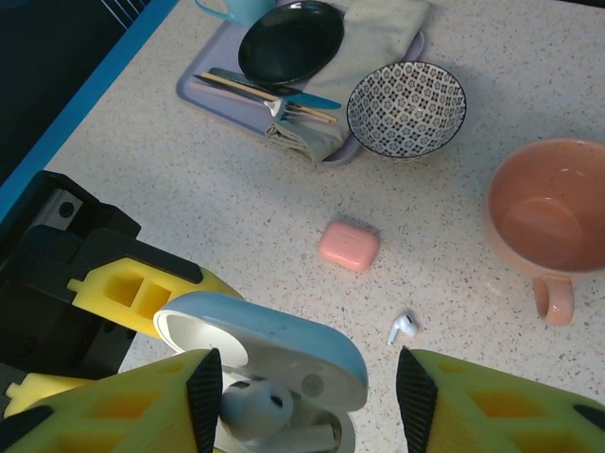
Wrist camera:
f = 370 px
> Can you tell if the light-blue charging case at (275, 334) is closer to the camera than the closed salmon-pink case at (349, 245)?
yes
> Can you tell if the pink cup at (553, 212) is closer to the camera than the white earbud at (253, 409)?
no
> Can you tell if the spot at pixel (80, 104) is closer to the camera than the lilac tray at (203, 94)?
no
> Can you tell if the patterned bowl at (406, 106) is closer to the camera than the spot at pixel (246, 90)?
yes
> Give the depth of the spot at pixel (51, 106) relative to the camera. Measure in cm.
62 centimetres.
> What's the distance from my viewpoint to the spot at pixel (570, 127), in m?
0.38 metres from the camera.
